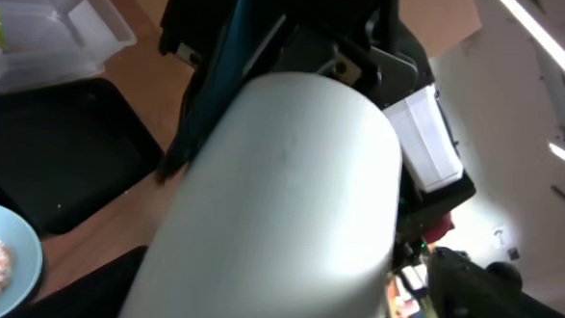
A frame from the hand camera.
[INFO] gap fingertips the blue bowl at [6, 225]: 38.6 cm
